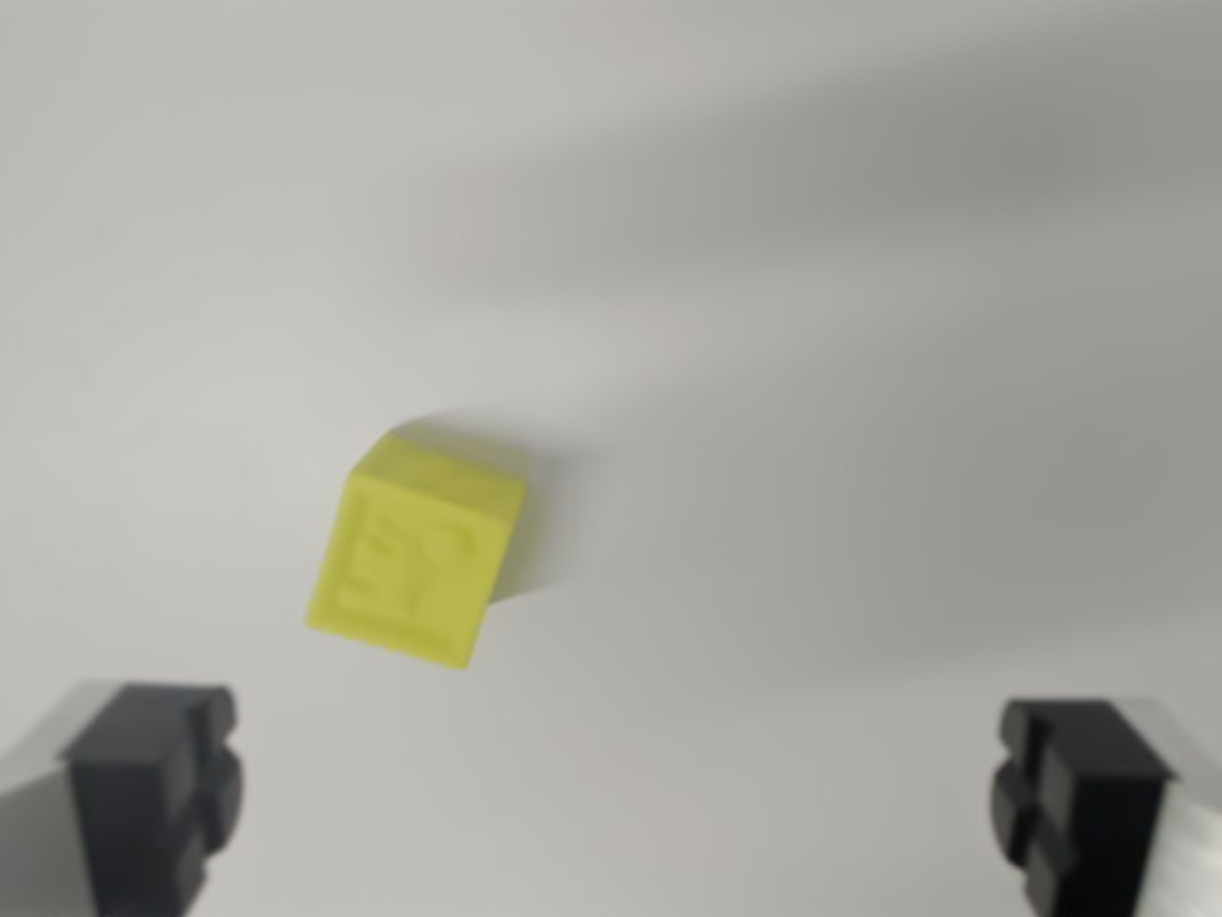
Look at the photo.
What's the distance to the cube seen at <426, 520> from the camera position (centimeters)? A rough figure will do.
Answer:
Around 31 cm.
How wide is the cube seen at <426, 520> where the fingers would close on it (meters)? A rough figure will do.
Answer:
Maybe 0.05 m.
